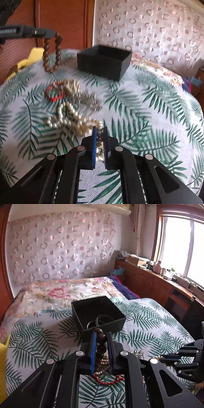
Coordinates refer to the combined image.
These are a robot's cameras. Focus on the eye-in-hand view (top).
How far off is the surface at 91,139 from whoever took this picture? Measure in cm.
9.2 centimetres
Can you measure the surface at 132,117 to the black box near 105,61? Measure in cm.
14.0 centimetres
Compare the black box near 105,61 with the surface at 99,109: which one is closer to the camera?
the surface at 99,109
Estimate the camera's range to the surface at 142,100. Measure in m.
0.201 metres
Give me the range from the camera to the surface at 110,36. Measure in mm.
1808 millimetres
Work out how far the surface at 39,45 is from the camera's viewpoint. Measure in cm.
65.9 centimetres
